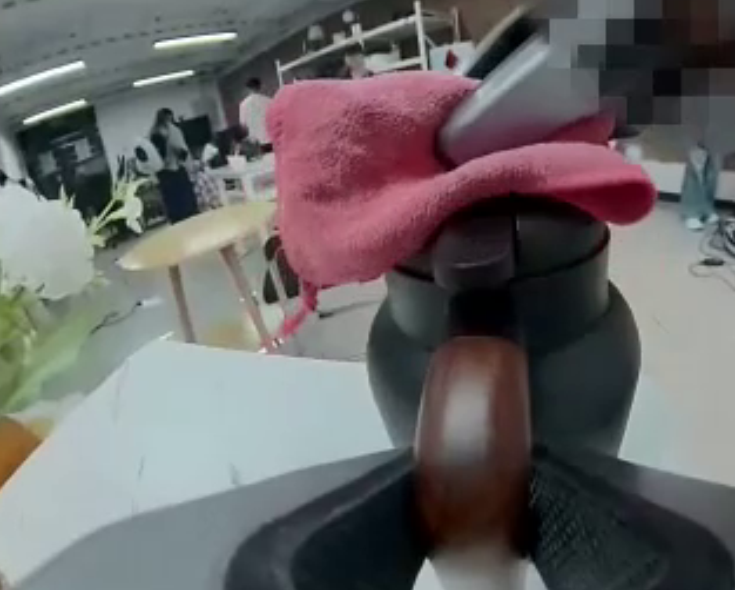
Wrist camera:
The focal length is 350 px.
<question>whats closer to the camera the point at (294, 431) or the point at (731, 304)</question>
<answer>The point at (294, 431)</answer>
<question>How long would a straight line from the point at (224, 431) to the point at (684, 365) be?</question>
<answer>64.4 inches</answer>
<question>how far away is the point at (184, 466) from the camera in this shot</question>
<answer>13.2 inches</answer>
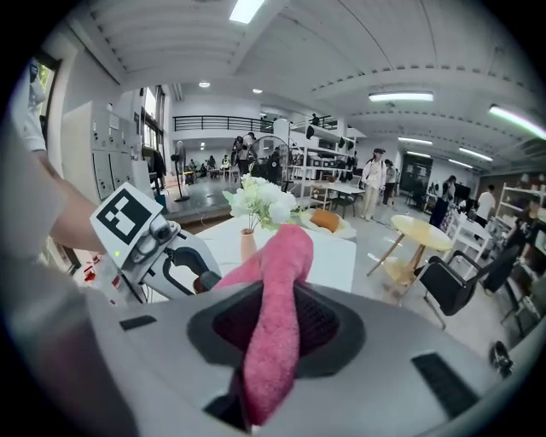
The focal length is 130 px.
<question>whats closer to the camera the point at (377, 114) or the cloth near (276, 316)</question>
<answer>The cloth near (276, 316)</answer>
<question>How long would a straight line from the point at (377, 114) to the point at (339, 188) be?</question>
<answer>117.5 inches</answer>
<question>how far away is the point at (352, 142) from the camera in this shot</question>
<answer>115.5 inches</answer>
